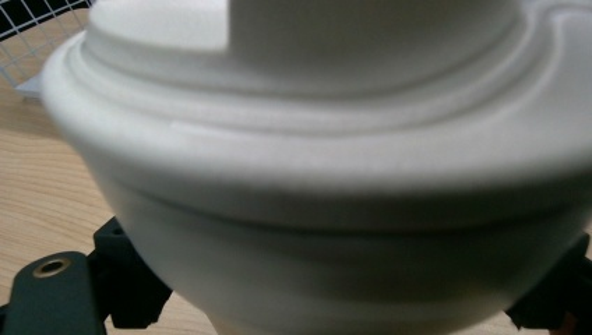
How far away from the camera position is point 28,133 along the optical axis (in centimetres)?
30.5

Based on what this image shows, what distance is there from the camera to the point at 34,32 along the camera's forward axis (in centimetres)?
52.3

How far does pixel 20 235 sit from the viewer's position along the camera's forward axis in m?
0.214

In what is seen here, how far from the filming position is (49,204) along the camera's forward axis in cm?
23.2

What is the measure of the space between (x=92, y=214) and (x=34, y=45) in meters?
0.436

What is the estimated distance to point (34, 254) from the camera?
0.201m

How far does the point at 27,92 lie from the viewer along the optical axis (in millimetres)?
339

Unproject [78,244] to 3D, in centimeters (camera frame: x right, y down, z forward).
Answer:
(-14.6, 5.2, 20.3)

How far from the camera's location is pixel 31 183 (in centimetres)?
25.1

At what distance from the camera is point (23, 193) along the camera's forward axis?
0.244m

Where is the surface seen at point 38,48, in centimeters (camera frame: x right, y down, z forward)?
(-39.6, -18.3, 46.4)

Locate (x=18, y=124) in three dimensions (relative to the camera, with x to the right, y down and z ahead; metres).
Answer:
(-0.292, -0.045, 0.318)

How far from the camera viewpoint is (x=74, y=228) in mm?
213

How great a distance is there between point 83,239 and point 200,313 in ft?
0.353

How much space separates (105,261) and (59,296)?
0.61 inches
